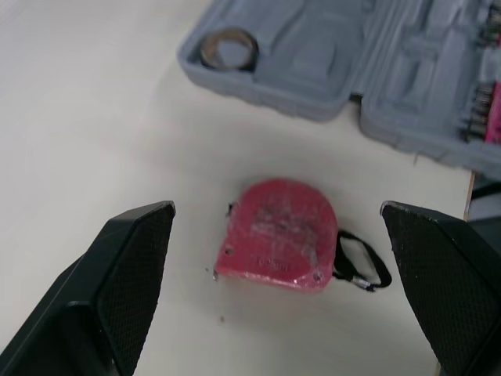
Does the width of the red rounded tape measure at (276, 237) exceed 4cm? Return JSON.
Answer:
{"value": true}
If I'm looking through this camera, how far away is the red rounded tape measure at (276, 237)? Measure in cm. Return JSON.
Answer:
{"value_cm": 15.3}
